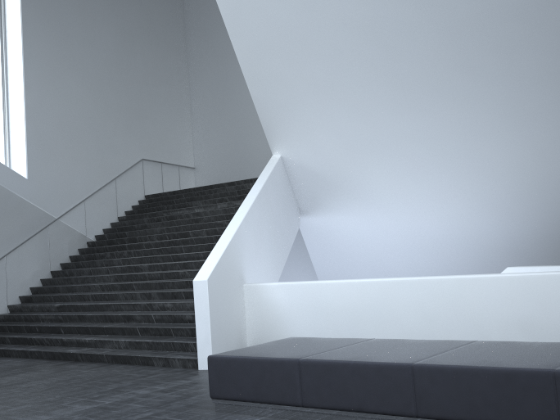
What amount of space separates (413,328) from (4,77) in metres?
11.9

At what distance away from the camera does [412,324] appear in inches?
407

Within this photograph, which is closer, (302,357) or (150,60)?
(302,357)

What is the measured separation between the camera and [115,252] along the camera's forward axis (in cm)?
1693

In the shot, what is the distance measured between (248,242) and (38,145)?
7243mm

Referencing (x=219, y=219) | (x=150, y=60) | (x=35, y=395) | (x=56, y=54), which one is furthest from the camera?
(x=150, y=60)

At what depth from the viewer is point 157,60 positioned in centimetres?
2305

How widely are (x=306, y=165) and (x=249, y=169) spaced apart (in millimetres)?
7637

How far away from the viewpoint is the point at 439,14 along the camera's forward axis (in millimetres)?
10642

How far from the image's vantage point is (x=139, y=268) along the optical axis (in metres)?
15.4

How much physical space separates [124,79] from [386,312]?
1324 centimetres

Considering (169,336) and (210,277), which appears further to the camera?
(169,336)

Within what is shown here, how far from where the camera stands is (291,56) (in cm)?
1310

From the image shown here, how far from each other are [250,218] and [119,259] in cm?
461

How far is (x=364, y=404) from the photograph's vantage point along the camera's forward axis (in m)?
6.44

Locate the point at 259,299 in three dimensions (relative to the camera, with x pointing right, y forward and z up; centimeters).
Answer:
(-35, 1200, -146)

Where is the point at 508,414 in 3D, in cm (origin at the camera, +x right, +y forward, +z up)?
(173, 569, -155)

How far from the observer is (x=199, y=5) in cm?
2471

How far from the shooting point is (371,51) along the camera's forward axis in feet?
39.3

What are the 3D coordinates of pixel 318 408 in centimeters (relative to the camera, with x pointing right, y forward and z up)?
(38, 734, -197)

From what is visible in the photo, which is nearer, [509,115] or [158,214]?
[509,115]

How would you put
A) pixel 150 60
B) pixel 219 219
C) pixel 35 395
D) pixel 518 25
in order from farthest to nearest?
pixel 150 60 > pixel 219 219 > pixel 518 25 > pixel 35 395

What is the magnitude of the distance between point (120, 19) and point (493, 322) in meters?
15.5
